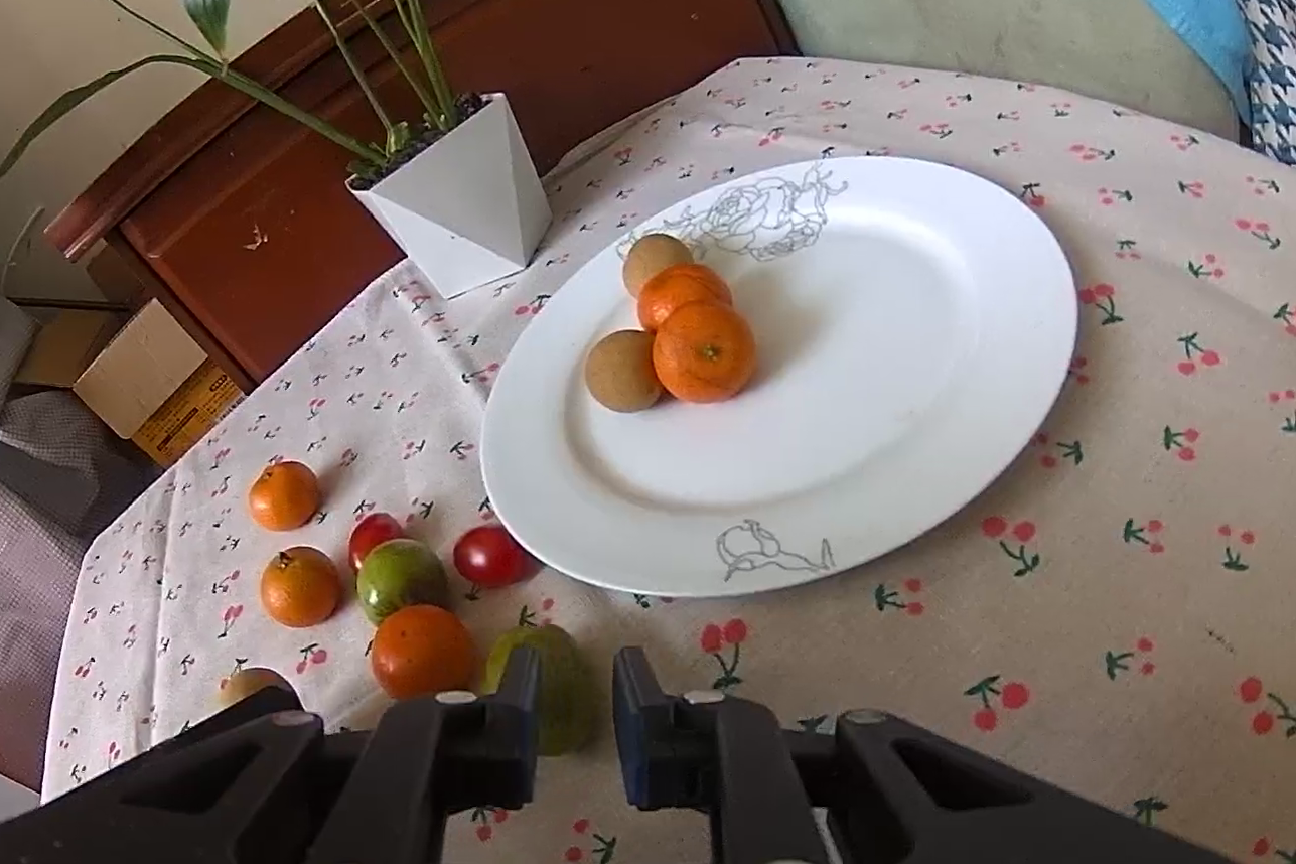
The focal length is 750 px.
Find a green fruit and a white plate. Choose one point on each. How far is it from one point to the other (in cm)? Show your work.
Green fruit: at (401, 572), depth ≈ 22.7 cm
White plate: at (904, 299), depth ≈ 21.9 cm
Gap in the image plane ≈ 18.2 cm
Depth gap = 22.7 − 21.9 = 0.8 cm
Straight-line distance = √(gap in the image plane² + depth gap²) = √(18.2² + 0.8²) = 18.2 cm
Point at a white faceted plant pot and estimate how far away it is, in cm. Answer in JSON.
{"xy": [467, 207], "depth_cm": 35.8}
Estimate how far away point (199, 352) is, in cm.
54.3
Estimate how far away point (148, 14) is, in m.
0.593
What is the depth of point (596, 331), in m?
0.287
